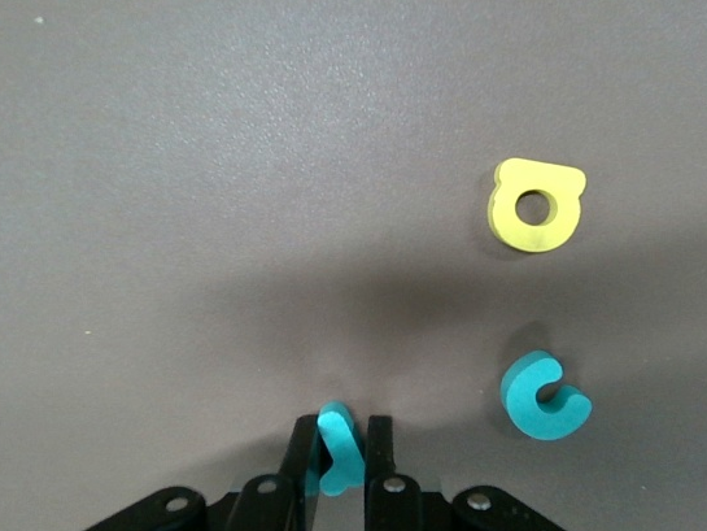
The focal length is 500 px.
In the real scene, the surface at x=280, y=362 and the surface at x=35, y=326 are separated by 0.076 m, point to point.
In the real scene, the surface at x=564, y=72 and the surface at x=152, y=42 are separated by 0.118 m, point to point.
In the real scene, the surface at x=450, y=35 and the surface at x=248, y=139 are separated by 0.065 m, point to point.
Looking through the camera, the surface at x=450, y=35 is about 0.139 m away.
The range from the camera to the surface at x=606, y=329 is 0.148 m.
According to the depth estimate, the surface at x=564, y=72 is 0.139 m from the camera.
